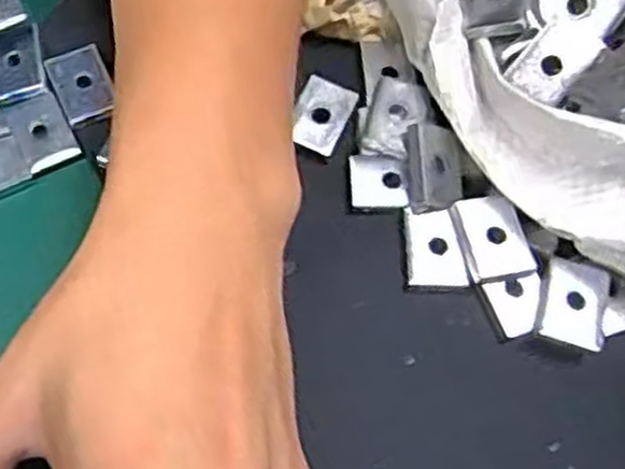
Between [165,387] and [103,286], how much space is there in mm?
34

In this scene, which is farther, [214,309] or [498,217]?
[498,217]

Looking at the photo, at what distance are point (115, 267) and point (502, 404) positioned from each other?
0.437 ft

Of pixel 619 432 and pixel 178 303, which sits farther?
pixel 619 432

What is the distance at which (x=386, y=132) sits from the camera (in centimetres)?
29.8

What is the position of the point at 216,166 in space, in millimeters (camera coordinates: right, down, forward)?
(-27, -19, 233)

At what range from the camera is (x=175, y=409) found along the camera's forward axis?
7.96 inches

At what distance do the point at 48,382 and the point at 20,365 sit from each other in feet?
0.052

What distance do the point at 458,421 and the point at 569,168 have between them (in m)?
0.088

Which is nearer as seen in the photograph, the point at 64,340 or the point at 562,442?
the point at 64,340

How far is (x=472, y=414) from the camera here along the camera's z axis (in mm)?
276

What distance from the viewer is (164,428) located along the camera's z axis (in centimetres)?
19.9

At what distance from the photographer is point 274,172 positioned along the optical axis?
24.8 centimetres

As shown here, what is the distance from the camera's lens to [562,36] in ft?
0.939

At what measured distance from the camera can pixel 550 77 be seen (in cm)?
28.4

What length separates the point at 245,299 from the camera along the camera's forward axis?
230 millimetres

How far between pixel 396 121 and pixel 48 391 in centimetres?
15.4

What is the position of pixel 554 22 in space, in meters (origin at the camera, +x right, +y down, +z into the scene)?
(0.077, -0.069, 0.289)

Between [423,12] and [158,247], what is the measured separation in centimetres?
13.0

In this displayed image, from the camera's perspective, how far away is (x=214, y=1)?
25.2 cm

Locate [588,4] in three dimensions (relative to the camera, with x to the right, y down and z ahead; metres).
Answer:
(0.088, -0.074, 0.289)
